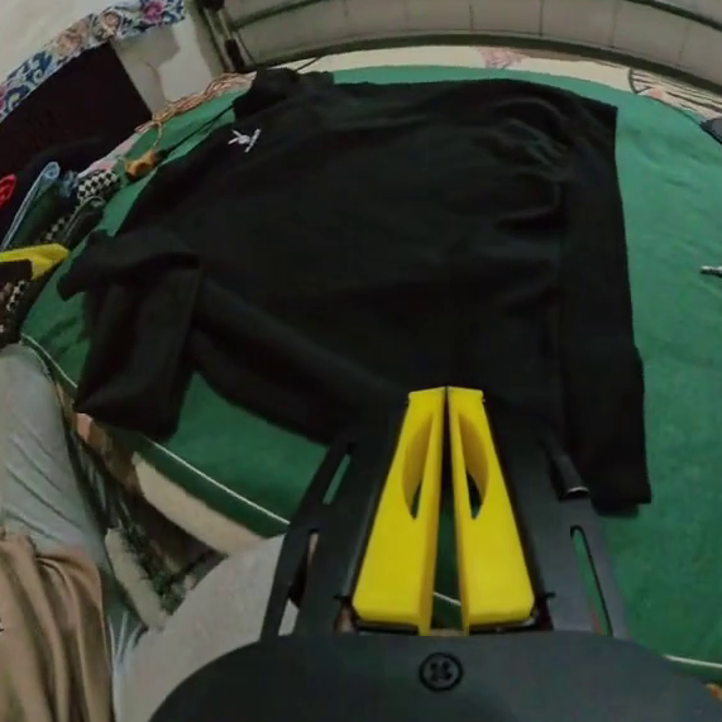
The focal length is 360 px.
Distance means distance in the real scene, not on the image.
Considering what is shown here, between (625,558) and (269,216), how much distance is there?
60.4 cm

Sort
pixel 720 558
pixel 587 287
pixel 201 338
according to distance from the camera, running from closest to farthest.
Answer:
pixel 720 558, pixel 587 287, pixel 201 338

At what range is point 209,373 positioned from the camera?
16.47 inches

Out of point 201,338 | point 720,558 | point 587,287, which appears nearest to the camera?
point 720,558

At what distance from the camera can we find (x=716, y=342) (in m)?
0.25

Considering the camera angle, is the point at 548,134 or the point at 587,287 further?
the point at 548,134

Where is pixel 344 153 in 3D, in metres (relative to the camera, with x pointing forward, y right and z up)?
(0.540, -0.042, 0.336)

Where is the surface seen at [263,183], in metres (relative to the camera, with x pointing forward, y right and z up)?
(0.577, -0.177, 0.299)

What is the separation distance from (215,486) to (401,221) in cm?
36.7

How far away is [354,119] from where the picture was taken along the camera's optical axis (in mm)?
587

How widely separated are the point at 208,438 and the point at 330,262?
0.25 metres

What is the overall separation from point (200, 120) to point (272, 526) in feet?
4.10

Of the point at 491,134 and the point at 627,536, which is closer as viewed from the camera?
the point at 627,536

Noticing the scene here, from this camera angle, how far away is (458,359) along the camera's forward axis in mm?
321

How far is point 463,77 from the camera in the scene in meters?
0.61

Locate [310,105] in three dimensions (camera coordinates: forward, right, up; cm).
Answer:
(66.7, -13.7, 53.8)

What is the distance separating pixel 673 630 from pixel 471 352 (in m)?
0.31

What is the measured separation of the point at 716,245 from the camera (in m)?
0.29

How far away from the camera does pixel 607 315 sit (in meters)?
0.29

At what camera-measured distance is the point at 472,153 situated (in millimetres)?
458

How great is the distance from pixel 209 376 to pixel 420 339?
0.25 meters

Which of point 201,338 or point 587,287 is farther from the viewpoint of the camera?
point 201,338

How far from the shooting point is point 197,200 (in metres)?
0.64
